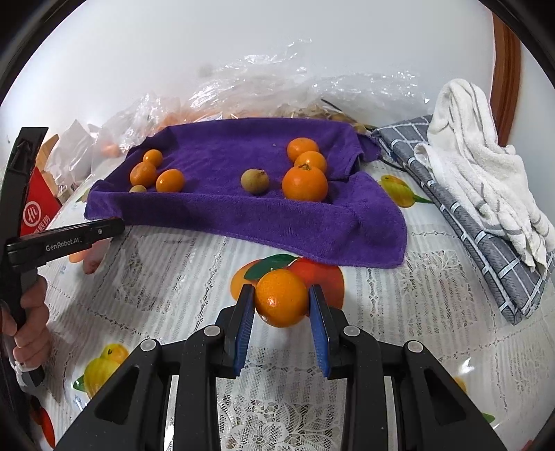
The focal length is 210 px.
Prompt: Identify whichever of the point at (324, 318) and the point at (122, 299) lies farther from the camera.
Response: The point at (122, 299) is farther.

Prompt: So is the point at (427, 124) further from the camera than 100 millimeters, would you say? (yes/no)
Response: Yes.

Prompt: Please compare the point at (432, 108) and the point at (195, 260) and say which is nearer to the camera.
Response: It's the point at (195, 260).

Prompt: Relative to the point at (262, 314), how far back does the point at (367, 241) sit?
Response: My estimate is 46 millimeters.

Prompt: How far off is the point at (122, 299) from the point at (195, 260)?
Response: About 80 millimeters apart.

Prompt: how far the point at (432, 108) from the point at (367, 241)
Response: Somewhere around 313 millimeters.

